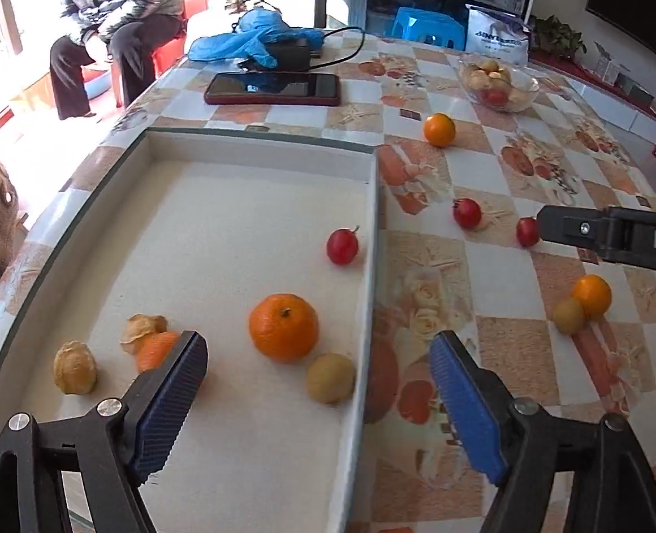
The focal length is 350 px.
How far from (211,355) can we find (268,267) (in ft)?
0.231

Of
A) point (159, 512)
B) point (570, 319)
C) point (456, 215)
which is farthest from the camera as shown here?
point (456, 215)

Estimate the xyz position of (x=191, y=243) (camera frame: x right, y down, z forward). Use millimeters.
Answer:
(-97, -16, 233)

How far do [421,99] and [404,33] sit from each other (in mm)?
1151

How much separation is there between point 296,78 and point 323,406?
37.0 cm

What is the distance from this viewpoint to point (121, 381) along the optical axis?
0.554 feet

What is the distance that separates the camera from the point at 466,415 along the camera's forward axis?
0.082m

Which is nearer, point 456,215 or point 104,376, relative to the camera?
point 104,376

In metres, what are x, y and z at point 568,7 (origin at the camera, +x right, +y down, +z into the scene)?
(1.484, -1.522, 1.262)

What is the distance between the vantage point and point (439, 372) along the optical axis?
0.105 metres

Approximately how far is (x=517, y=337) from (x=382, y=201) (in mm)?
147

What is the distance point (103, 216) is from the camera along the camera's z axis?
9.12 inches

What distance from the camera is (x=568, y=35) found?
137.2 centimetres

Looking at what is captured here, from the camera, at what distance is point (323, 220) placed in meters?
0.255

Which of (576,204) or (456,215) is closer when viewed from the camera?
(456,215)

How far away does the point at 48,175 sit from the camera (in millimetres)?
1043

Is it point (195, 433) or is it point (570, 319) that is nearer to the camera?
point (195, 433)

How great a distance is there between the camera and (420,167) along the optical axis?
30.5cm

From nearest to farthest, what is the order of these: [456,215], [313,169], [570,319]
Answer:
[570,319] → [456,215] → [313,169]

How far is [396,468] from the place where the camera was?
0.160 meters

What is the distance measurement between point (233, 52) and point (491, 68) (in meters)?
0.365

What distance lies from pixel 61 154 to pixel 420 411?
161.6cm

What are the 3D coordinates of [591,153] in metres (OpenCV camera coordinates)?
(0.379, -0.153, 0.371)
